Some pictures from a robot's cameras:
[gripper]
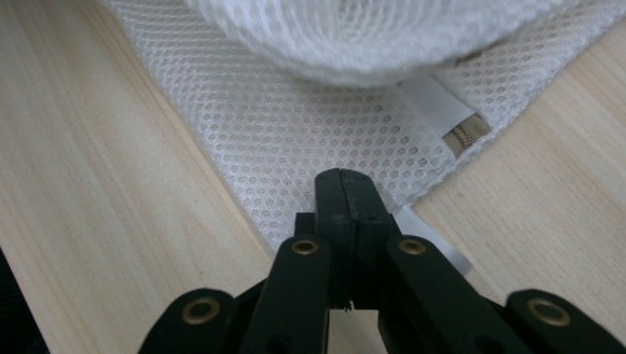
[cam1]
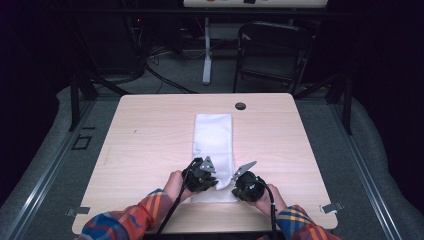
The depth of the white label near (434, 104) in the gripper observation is 11.8 cm.
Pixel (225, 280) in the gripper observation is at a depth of 11.4 cm.
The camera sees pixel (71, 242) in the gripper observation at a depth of 12.1 cm.
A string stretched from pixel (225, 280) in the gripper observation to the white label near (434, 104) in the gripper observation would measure 10.0 cm.
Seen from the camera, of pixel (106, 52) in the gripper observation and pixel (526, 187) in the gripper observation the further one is pixel (106, 52) in the gripper observation.
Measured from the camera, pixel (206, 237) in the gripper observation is 11.8 cm away.
